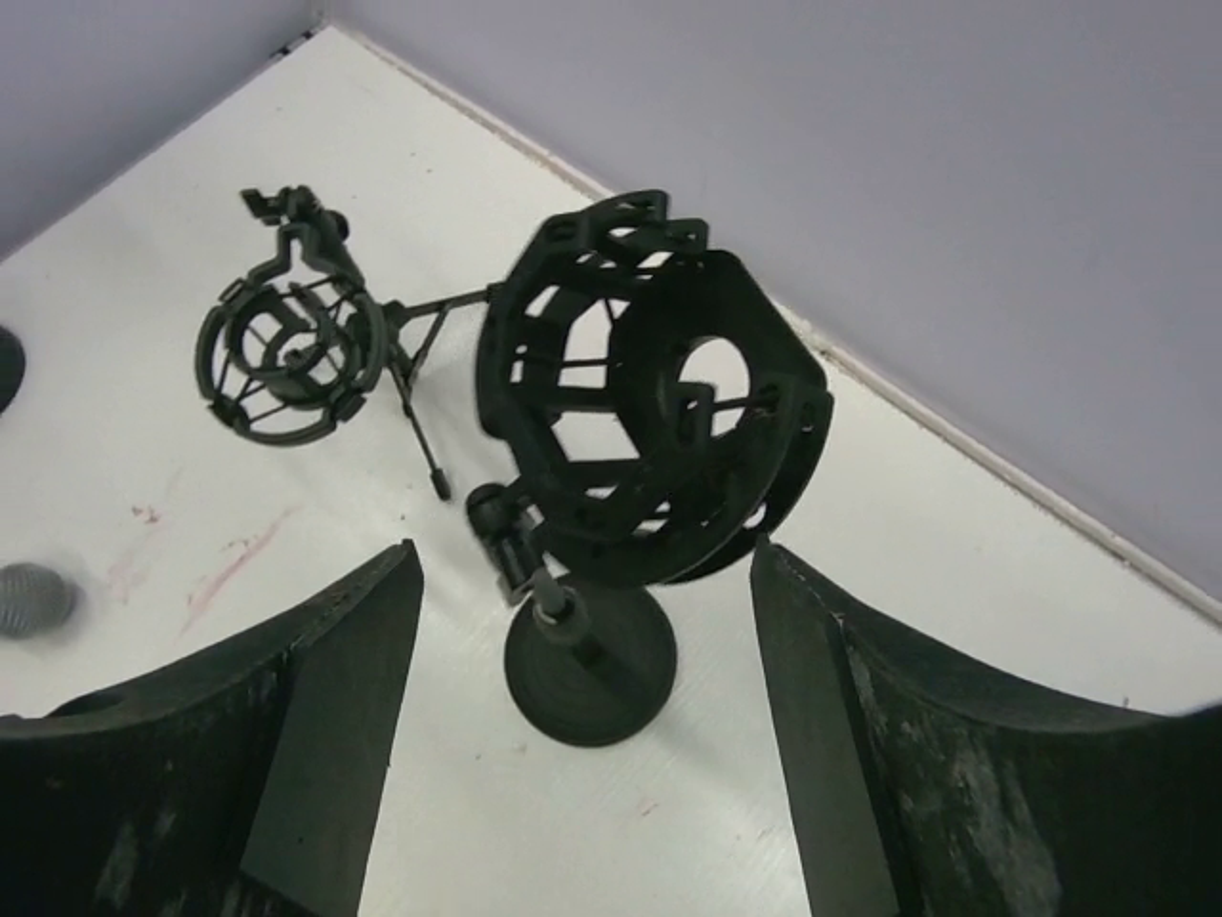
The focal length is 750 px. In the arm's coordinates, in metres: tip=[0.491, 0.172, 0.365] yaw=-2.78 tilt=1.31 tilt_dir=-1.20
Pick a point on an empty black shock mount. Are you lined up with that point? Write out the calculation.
Empty black shock mount: pixel (650, 392)
Going straight down, the gripper lands at: (638, 728)
Offset right in the picture ≈ 0.014 m
Offset up in the picture ≈ 0.076 m
Picture right, in the arm's axes = (cos(yaw), sin(yaw)) = (cos(-2.78), sin(-2.78)) = (-0.935, -0.354)
Picture up, in the arm's axes = (-sin(yaw), cos(yaw)) = (0.354, -0.935)
Move = offset right * picture right + offset up * picture up = 0.014 * (-0.935, -0.354) + 0.076 * (0.354, -0.935) = (0.014, -0.076) m
Goal = tip + move = (0.491, 0.172) + (0.014, -0.076) = (0.505, 0.096) m
Distance to move = sqrt(0.014^2 + (-0.076)^2) = 0.077 m
Lined up (within 0.02 m)? 0.077 >= 0.02, so no
